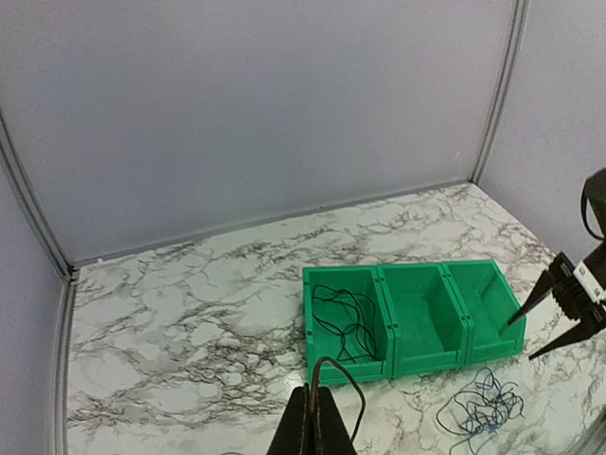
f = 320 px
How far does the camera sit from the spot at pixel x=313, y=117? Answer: It's 63.2 cm away.
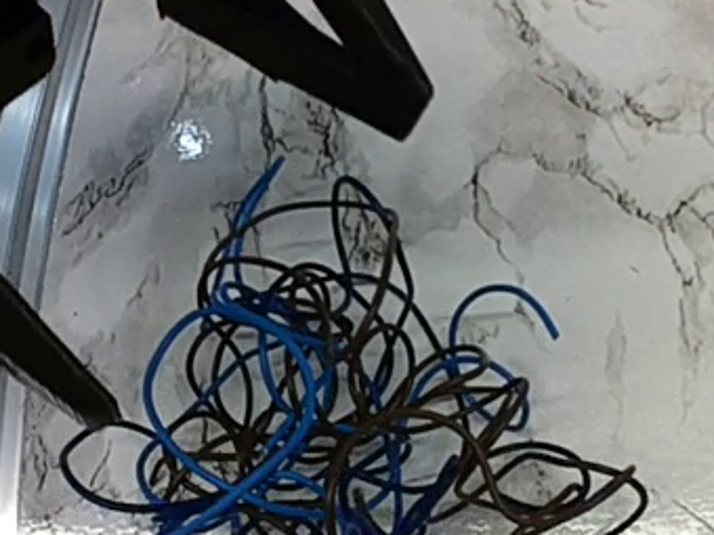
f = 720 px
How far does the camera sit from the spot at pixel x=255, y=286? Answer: It's 22.3 cm away.
